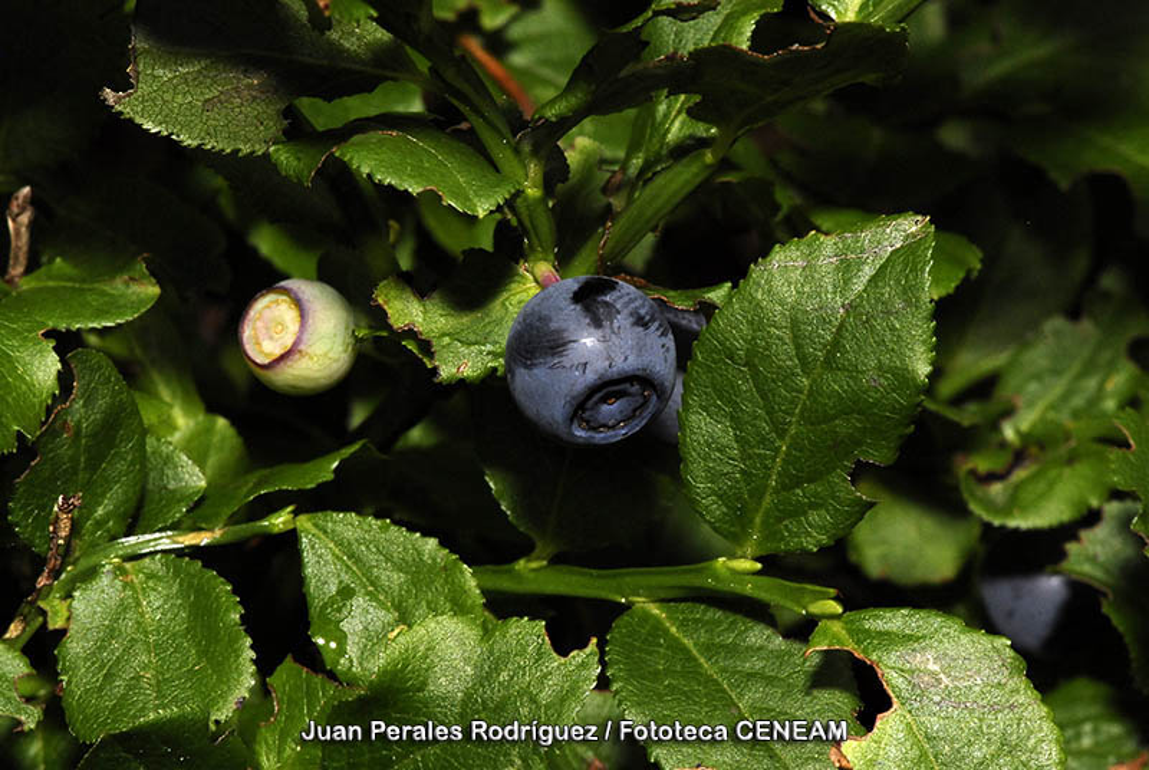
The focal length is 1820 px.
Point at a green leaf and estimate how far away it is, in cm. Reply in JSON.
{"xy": [807, 385], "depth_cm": 8.3}
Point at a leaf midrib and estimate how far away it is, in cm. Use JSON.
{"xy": [809, 385], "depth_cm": 8.3}
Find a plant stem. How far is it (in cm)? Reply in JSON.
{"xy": [659, 585], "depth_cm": 8.7}
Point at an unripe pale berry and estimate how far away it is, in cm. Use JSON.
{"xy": [298, 336], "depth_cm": 8.9}
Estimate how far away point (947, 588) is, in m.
0.112
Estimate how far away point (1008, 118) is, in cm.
12.7
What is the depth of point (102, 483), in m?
0.087
